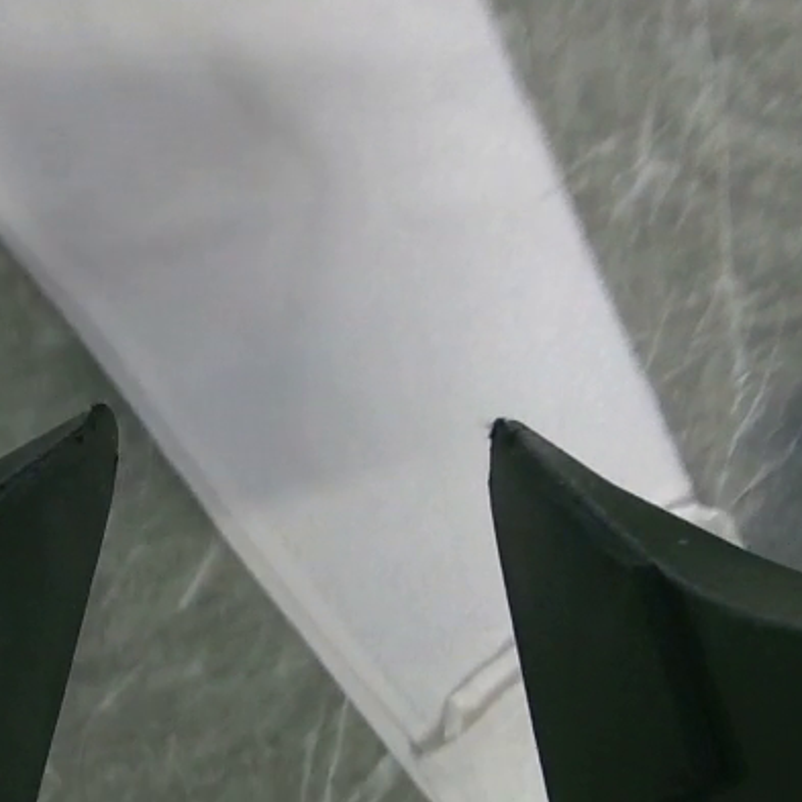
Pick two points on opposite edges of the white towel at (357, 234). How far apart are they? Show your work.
Real size ~ 18.3 cm
Opposite edges: (135, 406), (525, 106)
Size in pixels = sqrt((525 - 135)**2 + (406 - 106)**2) = 492 px
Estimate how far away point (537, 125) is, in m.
0.311
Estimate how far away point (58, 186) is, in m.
0.239
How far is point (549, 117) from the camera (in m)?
0.313
